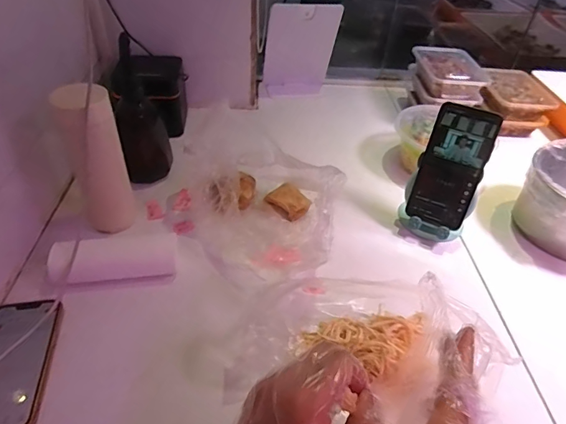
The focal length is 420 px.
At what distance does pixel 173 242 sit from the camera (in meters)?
0.541

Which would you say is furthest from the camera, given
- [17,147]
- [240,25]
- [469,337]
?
[240,25]

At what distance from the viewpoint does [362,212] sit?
0.639m

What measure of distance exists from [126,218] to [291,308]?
0.917ft

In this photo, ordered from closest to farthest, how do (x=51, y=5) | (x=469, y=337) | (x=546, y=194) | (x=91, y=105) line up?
(x=469, y=337) → (x=91, y=105) → (x=546, y=194) → (x=51, y=5)

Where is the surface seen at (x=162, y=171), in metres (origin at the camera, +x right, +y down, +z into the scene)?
(-0.199, -0.066, 0.684)

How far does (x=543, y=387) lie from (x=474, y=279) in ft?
0.503

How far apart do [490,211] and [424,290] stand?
0.433m

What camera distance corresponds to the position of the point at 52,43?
2.267 ft

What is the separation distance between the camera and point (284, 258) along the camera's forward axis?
552 mm

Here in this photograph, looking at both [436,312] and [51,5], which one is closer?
[436,312]

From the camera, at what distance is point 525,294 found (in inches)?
21.81

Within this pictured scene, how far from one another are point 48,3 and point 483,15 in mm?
1231

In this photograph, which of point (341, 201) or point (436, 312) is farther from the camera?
point (341, 201)

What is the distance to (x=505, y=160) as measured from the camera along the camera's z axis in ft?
2.559

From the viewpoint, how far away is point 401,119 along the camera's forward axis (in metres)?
0.734

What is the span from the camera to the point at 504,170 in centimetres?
76.0

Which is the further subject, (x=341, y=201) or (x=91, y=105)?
(x=341, y=201)

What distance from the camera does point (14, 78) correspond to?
64.2 cm

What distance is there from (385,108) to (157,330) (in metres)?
0.683

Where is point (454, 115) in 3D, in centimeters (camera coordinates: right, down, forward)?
(22.6, -12.8, 54.9)

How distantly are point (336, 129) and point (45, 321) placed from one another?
608 mm

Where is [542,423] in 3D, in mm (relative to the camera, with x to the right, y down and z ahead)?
(264, 216, 424)
